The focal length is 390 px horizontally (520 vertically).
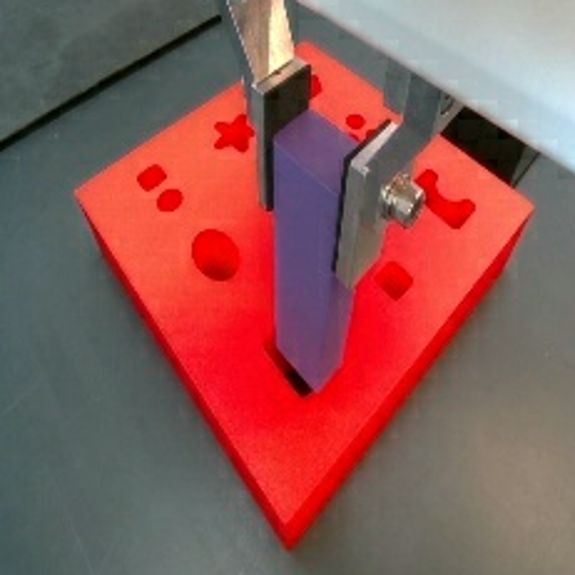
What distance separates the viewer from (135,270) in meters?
0.243

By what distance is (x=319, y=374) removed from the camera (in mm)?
189

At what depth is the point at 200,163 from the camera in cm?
28.7

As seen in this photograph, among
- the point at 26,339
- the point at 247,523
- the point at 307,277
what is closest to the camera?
the point at 307,277

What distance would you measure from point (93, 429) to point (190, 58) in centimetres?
33.2

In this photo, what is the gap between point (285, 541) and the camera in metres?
0.202

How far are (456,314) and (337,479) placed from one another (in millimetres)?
105

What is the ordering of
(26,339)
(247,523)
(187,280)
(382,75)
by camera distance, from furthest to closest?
1. (382,75)
2. (26,339)
3. (187,280)
4. (247,523)

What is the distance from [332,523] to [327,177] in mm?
156

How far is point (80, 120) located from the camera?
399mm

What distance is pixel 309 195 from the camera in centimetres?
13.1

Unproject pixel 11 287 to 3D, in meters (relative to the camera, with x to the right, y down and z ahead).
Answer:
(-0.215, 0.000, 0.302)

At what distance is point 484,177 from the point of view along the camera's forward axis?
10.78 inches

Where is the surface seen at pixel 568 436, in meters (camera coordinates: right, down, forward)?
(0.174, 0.069, 0.235)

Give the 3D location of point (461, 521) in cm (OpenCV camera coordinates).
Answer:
(9.8, 9.9, 21.4)

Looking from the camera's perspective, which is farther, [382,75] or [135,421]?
[382,75]

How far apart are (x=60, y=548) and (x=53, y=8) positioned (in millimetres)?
383

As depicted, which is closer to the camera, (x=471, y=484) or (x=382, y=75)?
(x=471, y=484)

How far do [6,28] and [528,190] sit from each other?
0.495m

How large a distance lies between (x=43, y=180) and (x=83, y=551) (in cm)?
25.9

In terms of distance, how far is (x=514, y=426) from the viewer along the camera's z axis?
0.239m

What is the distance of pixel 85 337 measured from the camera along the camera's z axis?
279 millimetres
